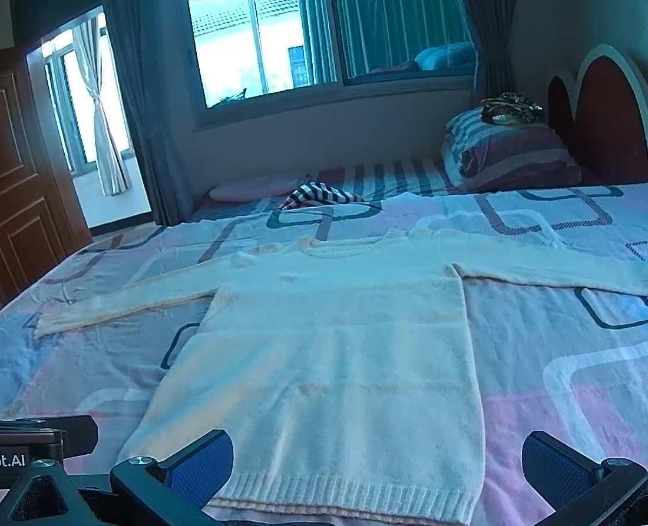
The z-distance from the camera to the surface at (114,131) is 156.5 in.
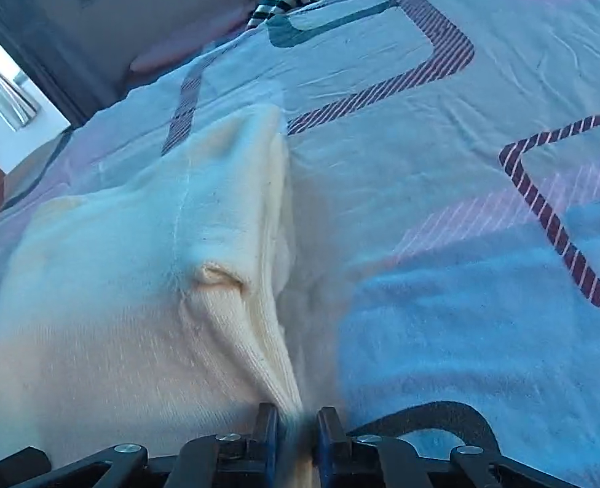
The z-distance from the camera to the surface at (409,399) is 5.7 in.
